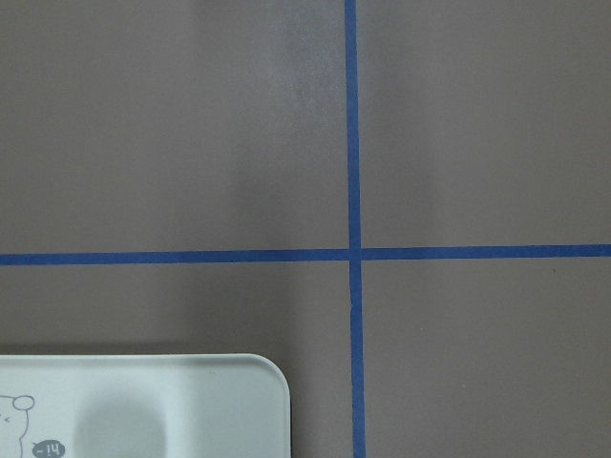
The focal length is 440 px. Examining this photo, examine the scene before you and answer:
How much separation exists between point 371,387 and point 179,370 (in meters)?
0.161

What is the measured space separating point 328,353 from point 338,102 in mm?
218

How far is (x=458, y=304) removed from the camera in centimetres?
36.8

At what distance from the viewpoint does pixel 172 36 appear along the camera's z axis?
1.332ft

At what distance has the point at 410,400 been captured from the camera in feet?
1.186

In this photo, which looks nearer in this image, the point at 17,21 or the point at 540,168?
the point at 540,168

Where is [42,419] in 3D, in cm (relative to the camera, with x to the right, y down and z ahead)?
(-22.3, 16.3, 37.1)

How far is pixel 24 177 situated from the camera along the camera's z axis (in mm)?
398

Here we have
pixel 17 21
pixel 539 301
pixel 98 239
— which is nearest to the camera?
pixel 539 301

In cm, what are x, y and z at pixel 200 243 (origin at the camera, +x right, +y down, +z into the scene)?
(-9.1, 1.4, 38.4)

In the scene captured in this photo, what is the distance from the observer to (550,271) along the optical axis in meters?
0.368

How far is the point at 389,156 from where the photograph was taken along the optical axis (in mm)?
384

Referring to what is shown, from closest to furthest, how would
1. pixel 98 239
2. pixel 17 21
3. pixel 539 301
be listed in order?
pixel 539 301
pixel 98 239
pixel 17 21

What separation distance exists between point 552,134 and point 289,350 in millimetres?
292

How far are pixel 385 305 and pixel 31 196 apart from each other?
328 mm

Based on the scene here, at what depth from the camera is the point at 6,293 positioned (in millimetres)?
387

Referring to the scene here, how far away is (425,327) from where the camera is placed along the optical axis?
367mm

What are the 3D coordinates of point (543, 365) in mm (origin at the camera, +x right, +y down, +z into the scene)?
(195, 114, 360)

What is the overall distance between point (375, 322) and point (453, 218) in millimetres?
111

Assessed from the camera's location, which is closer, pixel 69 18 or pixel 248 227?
pixel 248 227

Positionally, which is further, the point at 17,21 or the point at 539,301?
the point at 17,21

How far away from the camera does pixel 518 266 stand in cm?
36.9

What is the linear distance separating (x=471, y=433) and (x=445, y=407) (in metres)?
0.028
